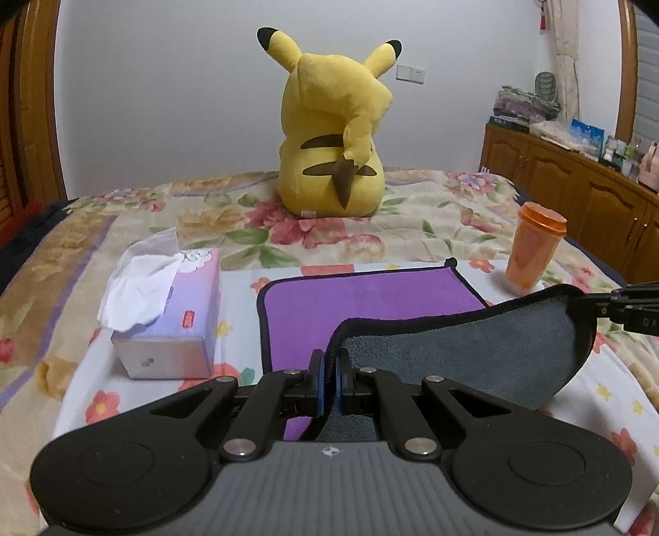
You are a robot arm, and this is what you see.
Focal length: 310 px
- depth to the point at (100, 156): 1178 mm
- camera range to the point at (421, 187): 837 mm
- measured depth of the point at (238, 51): 1100 mm
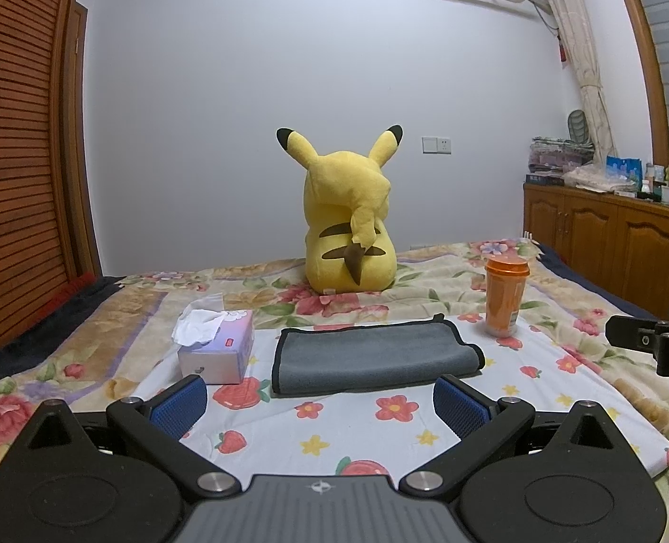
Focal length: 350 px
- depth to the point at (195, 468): 59 mm
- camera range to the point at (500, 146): 1827 mm
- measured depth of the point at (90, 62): 1419 mm
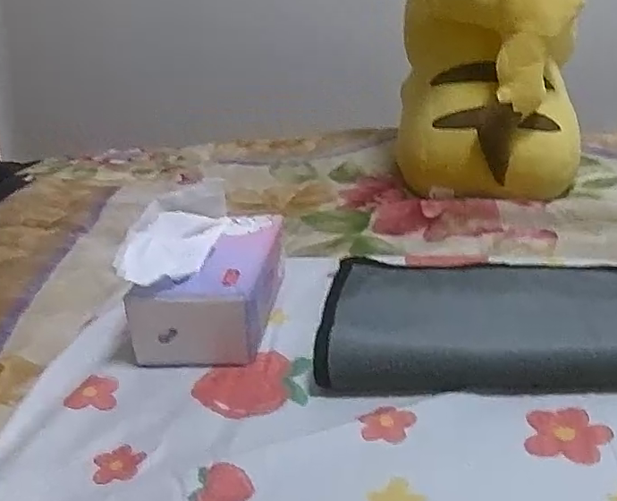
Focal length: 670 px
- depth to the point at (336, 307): 503 mm
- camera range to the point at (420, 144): 802 mm
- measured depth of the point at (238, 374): 449 mm
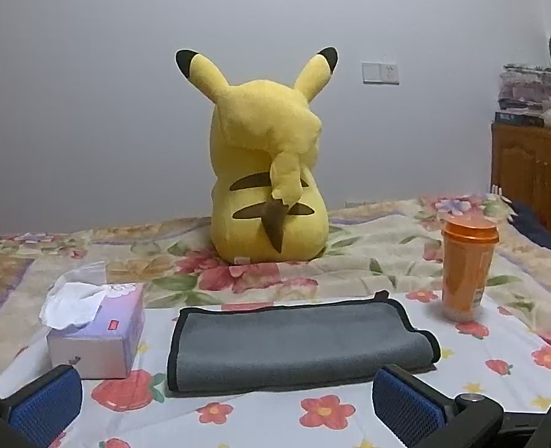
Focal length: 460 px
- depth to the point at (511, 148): 1853 mm
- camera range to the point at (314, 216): 881 mm
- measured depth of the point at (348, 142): 1912 mm
